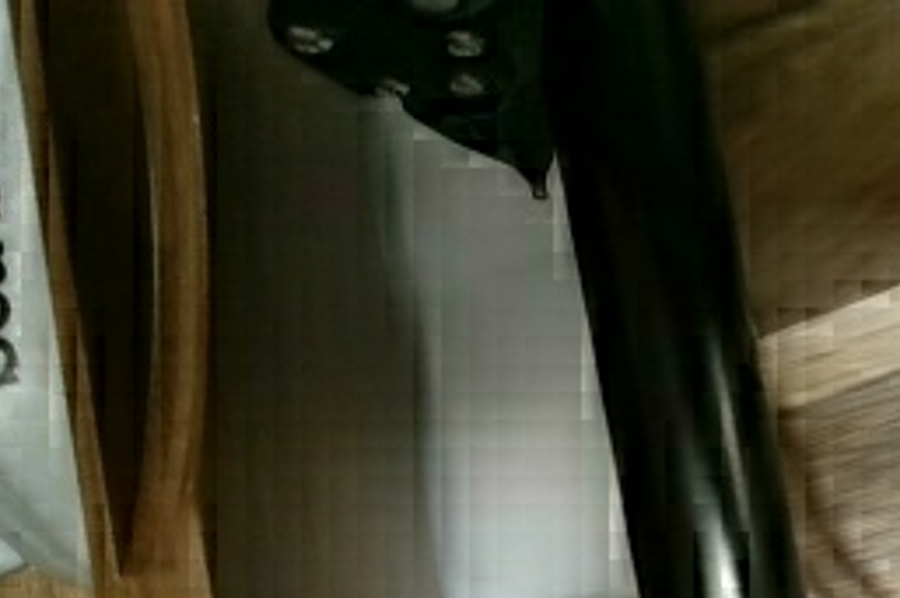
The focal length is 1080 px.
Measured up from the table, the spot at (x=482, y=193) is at 0.0 centimetres.
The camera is 21.7 centimetres above the table.
